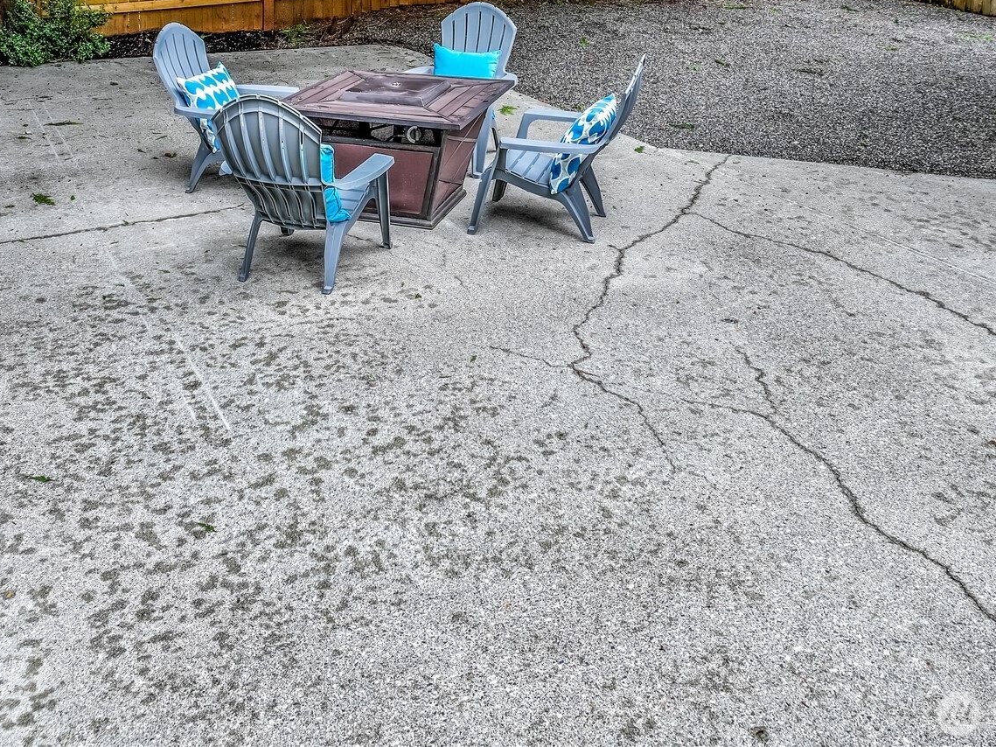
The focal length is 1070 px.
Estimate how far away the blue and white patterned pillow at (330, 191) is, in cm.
477.7
